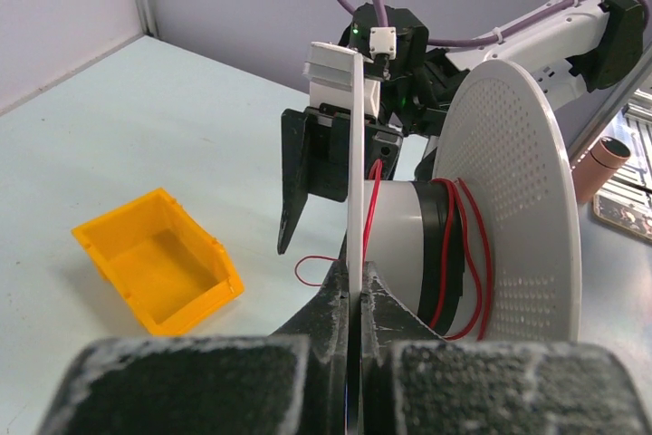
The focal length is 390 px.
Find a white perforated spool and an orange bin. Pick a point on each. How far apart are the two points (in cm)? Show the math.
White perforated spool: at (501, 142), depth ~ 15.7 cm
Orange bin: at (165, 263), depth ~ 54.6 cm
Difference across the image ~ 34.6 cm
Depth difference = 54.6 - 15.7 = 38.9 cm
Distance = sqrt(difference across the image**2 + depth difference**2) = sqrt(34.6**2 + 38.9**2) = 52.1 cm
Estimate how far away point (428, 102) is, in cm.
39.8
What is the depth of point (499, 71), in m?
0.16
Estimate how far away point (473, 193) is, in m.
0.18
